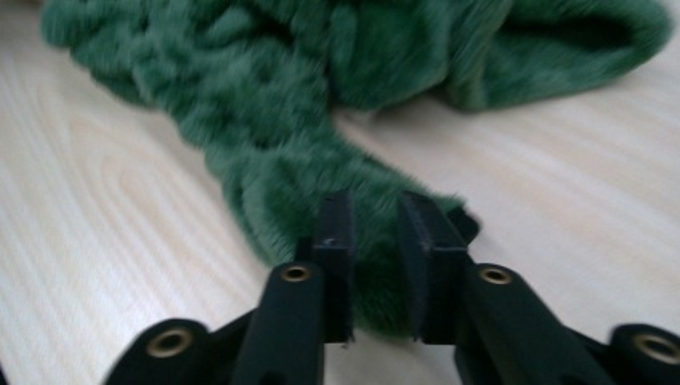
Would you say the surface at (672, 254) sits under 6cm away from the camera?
no
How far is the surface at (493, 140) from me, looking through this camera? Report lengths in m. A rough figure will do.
0.16m
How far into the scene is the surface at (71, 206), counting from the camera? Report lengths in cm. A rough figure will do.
16cm
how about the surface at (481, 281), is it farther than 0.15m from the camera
no
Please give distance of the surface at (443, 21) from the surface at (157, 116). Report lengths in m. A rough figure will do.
0.15m
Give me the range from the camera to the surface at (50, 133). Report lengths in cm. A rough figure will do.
18cm
